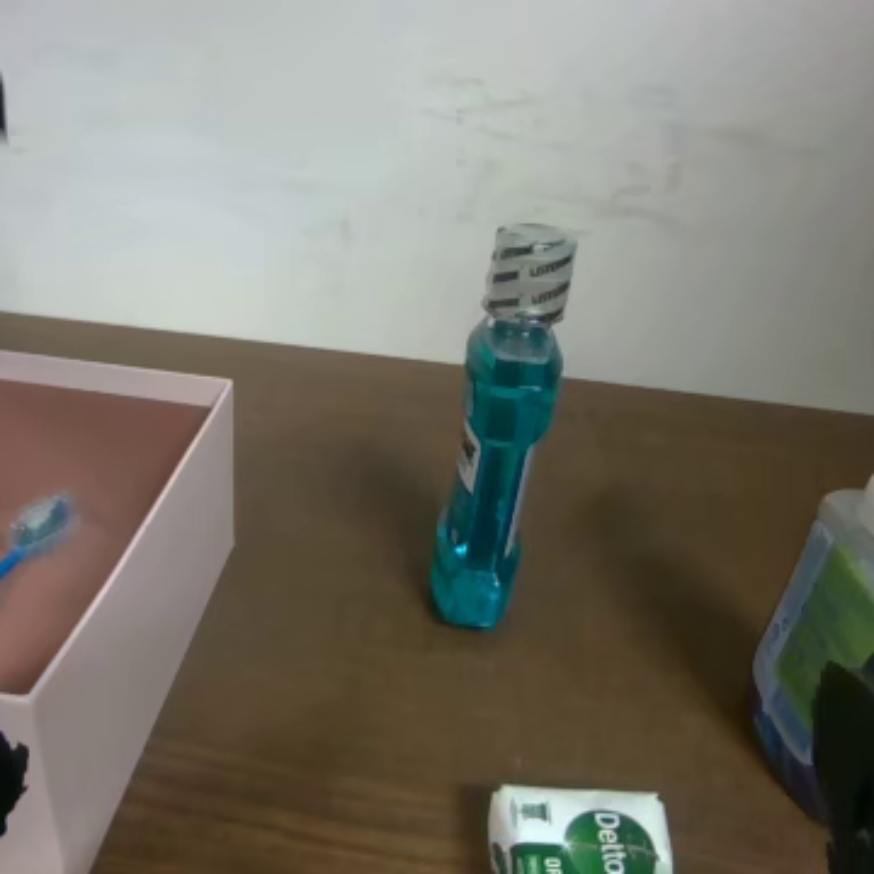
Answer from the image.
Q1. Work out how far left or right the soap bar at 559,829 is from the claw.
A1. About 0.057 m right.

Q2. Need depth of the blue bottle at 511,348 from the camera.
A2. 0.300 m from the camera.

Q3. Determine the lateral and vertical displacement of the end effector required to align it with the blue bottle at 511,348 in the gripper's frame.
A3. Move the gripper 0.051 m right and 0.024 m down.

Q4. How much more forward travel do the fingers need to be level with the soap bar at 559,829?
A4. Still 0.098 m.

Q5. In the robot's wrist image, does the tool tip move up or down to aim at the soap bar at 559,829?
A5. Down from the camera's view.

